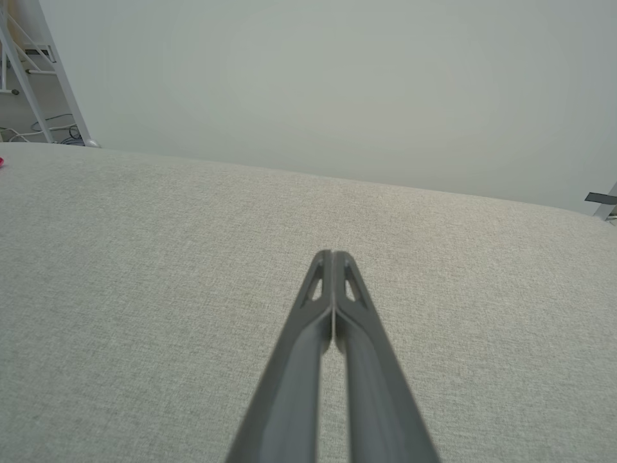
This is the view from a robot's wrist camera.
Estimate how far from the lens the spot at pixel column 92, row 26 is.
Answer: That's 0.615 m.
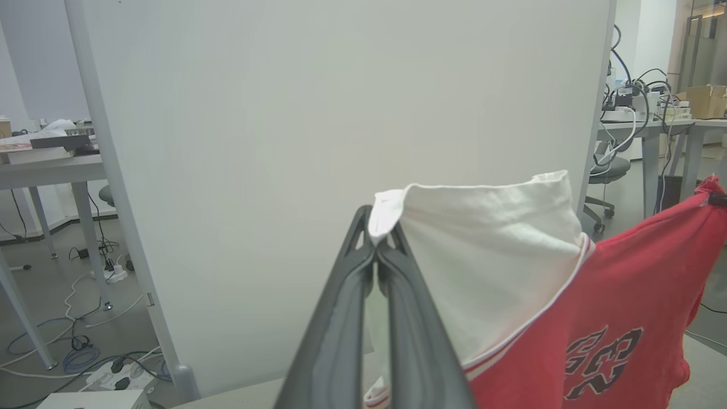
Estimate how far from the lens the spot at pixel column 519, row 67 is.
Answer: That's 0.646 m.
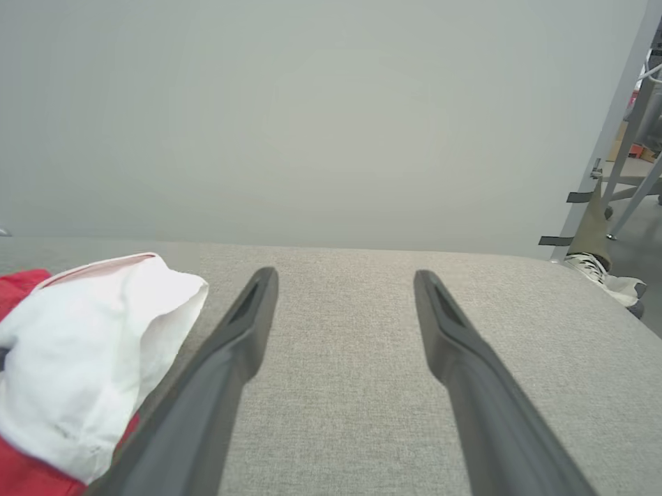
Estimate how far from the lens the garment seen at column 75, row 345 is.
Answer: That's 0.181 m.
